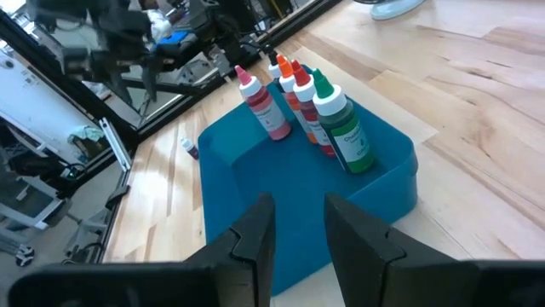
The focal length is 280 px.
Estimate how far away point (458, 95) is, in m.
0.297
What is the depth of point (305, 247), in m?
0.212
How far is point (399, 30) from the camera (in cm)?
44.8
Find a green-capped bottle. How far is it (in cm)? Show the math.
Location: (337, 118)
Edge pixels: (324, 127), (355, 113)
Size in the image = √((355 - 324)² + (127 - 113)²) = 34 px
Real size ≈ 3.0 cm
Distance = focal length · real size / size in the image = 280 · 3.0 / 34 = 24.7 cm
